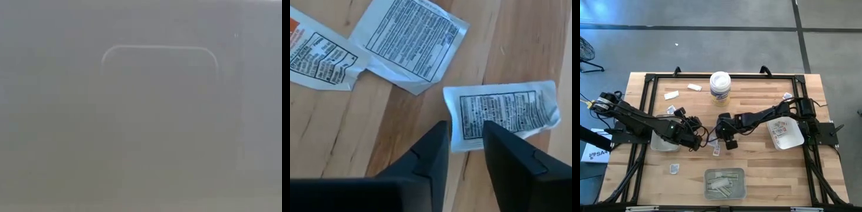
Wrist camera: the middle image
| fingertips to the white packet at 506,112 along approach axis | 0.9cm |
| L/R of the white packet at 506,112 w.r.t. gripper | right |
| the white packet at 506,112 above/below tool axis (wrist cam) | 0.4cm up |
